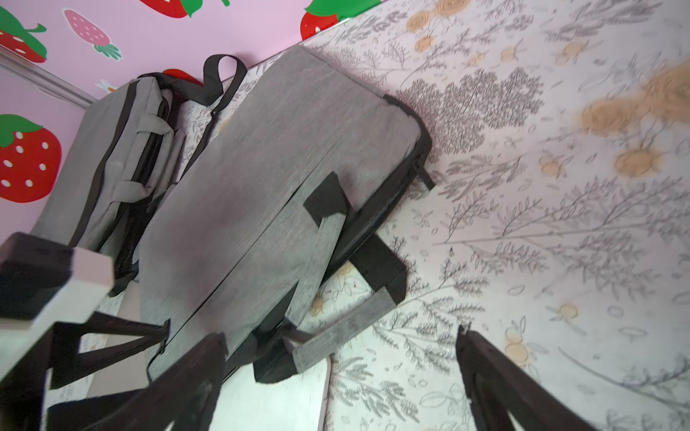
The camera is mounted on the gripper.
From the camera, how far is the spot at (395, 333)? In mm, please.
208 millimeters from the camera.

Is the distance from the camera to the spot at (467, 363) greater than the distance to the spot at (611, 101)? Reply YES or NO.
NO.

Estimate depth: the spot at (341, 44). In mm, please.
361 millimeters from the camera.

Pick the nearer of the spot at (280, 72) and the spot at (560, 286).
The spot at (560, 286) is closest.

What distance is the spot at (244, 244) from the camera at? In mm, please.
279 millimeters from the camera.

Now find how far the spot at (244, 244) is from the spot at (560, 286). In mm, please.
Looks like 286 millimeters.

Using depth, how far is the spot at (611, 101) from the spot at (395, 333)? In mm, please.
That's roughly 239 millimeters.

